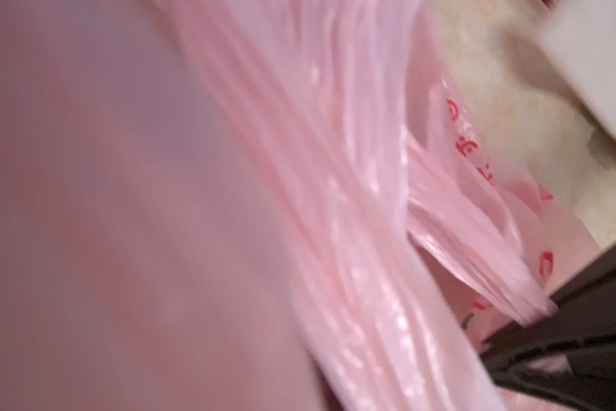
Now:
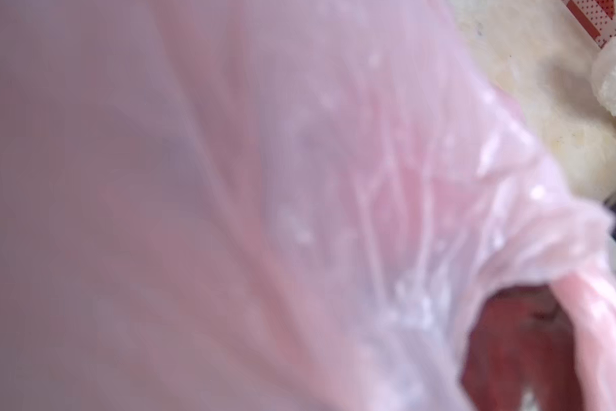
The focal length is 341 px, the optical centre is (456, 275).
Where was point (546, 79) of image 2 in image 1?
[498, 45]
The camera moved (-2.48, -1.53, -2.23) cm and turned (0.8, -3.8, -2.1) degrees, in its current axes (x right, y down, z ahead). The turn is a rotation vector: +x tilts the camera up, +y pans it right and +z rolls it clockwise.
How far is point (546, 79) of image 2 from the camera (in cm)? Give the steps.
Match in image 1: (498, 45)
Lens distortion: small, but non-square pixels can throw off triangulation
Depth ≈ 39.5 cm
